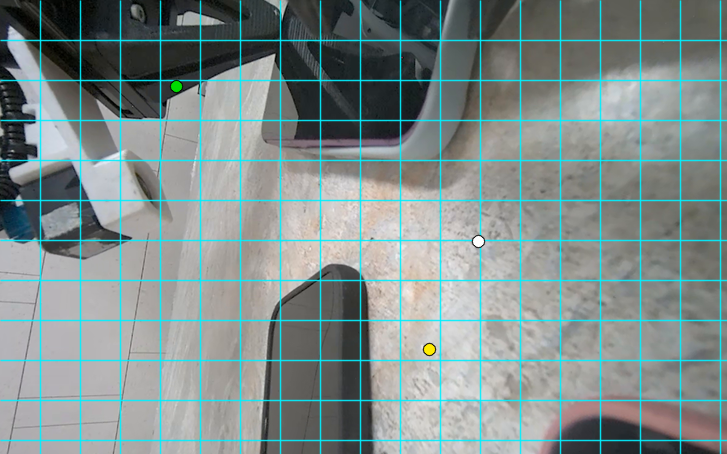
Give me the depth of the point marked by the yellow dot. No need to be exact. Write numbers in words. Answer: One hundred four millimetres.
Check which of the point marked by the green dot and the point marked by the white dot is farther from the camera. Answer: The point marked by the green dot.
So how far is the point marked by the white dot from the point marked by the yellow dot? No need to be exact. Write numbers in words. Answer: Thirty millimetres.
